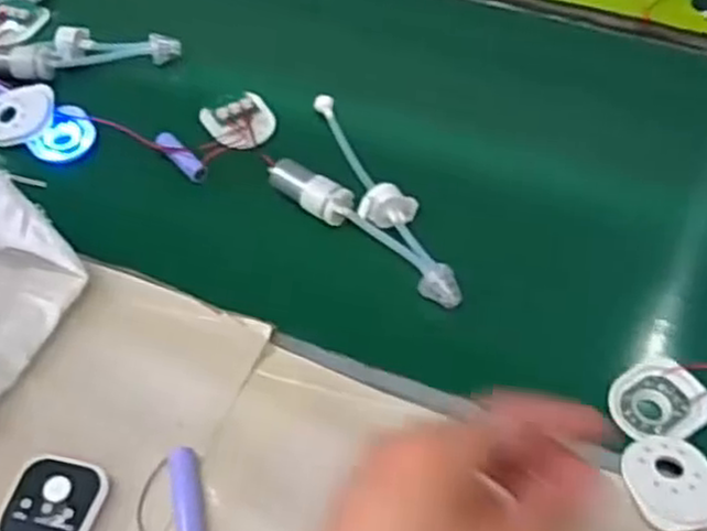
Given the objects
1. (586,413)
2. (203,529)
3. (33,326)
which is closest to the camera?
(586,413)

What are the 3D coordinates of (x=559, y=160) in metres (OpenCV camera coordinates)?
(0.178, -0.091, 0.698)

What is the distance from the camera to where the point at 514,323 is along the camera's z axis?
0.698 meters

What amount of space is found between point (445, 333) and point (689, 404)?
25.2 centimetres

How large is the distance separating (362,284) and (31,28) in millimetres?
379

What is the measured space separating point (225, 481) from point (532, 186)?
1.272 ft

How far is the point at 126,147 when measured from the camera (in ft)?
2.058

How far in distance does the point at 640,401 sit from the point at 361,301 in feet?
0.862

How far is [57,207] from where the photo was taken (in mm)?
630

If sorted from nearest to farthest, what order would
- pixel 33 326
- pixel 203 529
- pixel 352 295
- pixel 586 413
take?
1. pixel 586 413
2. pixel 203 529
3. pixel 33 326
4. pixel 352 295

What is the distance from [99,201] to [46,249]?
0.132m

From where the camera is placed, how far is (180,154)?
0.605 m

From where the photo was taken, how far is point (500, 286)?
0.702 m

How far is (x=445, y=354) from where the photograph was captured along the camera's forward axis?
69.4 cm

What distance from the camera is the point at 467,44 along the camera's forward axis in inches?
27.98

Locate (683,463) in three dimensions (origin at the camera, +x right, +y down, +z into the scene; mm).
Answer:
(178, 106, 437)

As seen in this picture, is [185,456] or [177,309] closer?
[185,456]

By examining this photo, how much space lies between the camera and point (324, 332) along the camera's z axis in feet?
2.213

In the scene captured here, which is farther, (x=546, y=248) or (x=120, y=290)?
(x=546, y=248)

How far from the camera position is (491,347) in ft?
2.290

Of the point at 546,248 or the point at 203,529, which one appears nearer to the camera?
the point at 203,529

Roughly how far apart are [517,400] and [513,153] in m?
0.393

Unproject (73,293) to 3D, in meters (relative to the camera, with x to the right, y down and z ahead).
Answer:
(-0.169, 0.017, 0.499)
